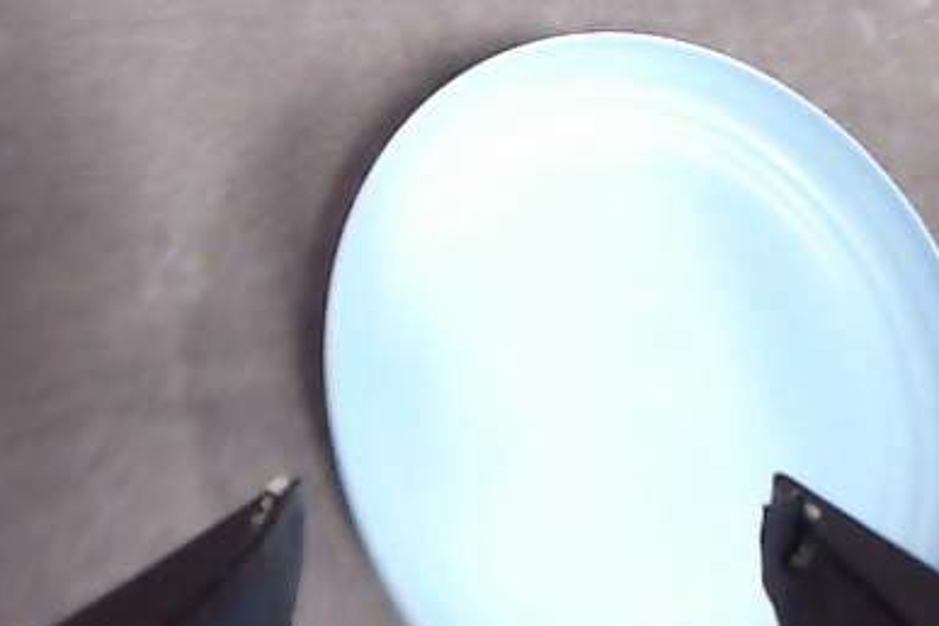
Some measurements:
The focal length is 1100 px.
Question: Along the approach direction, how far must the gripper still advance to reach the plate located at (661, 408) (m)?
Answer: 0.17

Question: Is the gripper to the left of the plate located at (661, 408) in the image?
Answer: yes

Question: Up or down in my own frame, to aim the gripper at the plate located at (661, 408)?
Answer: down

